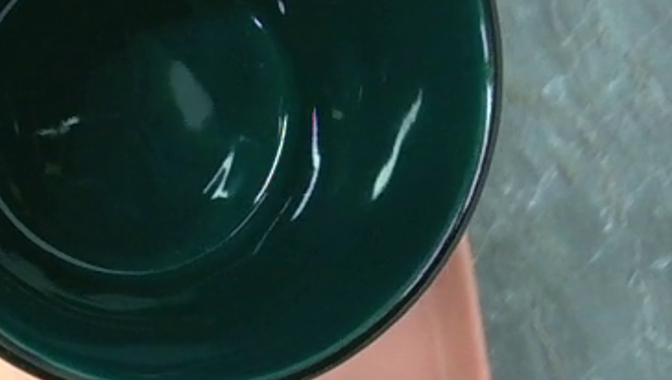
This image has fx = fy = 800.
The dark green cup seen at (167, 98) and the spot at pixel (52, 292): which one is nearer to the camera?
It looks like the spot at pixel (52, 292) is nearer.
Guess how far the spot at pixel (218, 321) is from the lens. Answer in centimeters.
Depth: 13.1cm.
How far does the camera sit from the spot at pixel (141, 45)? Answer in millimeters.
Depth: 153mm.
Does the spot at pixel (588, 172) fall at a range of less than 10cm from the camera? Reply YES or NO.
NO
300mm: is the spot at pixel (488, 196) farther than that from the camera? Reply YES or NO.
NO
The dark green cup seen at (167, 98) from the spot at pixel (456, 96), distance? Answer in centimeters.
~5.8cm
